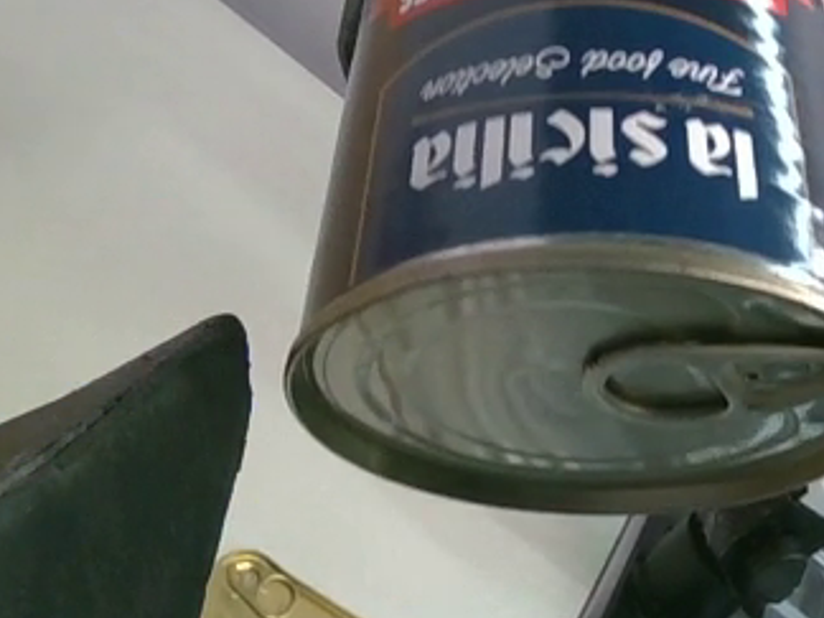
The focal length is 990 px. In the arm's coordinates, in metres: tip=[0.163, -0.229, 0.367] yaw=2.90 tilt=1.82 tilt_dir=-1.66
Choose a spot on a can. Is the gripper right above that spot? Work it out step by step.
Can: pixel (591, 296)
Where the gripper would land: (537, 344)
Error right in the image ≈ -0.013 m (measured parallel to the ground, though from here the point appears right of the landing spot)
Error up in the image ≈ -0.035 m (measured parallel to the ground, though from here the point appears above the landing spot)
Image right, in the arm's axes = (cos(yaw), sin(yaw)) = (cos(2.90), sin(2.90)) = (-0.971, 0.239)
Image up, in the arm's axes = (-sin(yaw), cos(yaw)) = (-0.239, -0.971)
Move = error right × image right + error up × image up = -0.013 × (-0.971, 0.239) + (-0.035) × (-0.239, -0.971) = (0.021, 0.031) m
New position = tip + move = (0.163, -0.229) + (0.021, 0.031) = (0.184, -0.198) m
Distance to move = √(0.021² + 0.031²) = 0.037 m
Lined up (within 0.02 m)? 0.037 ≥ 0.02, so no
